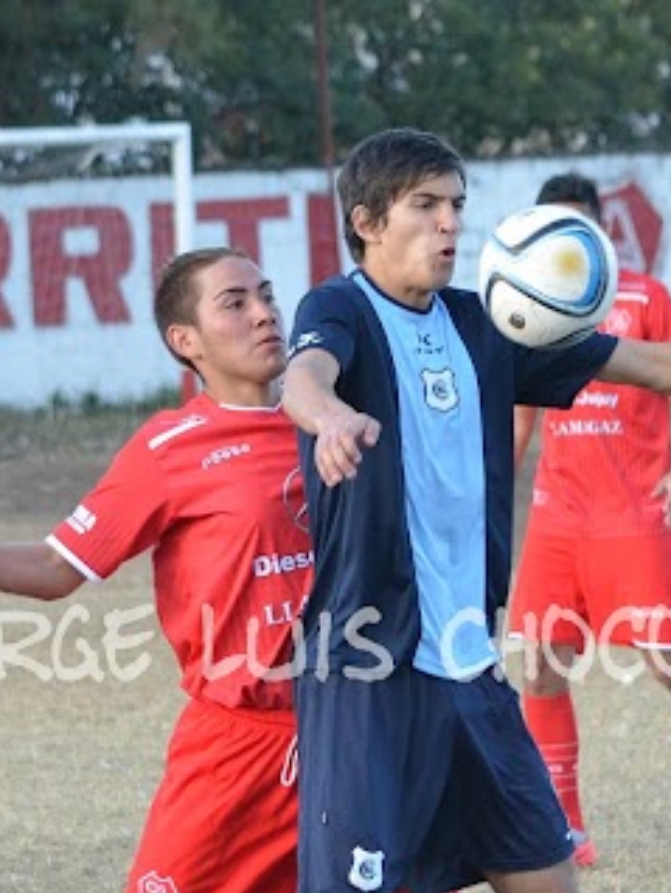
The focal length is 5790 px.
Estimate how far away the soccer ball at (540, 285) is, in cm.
1044.5
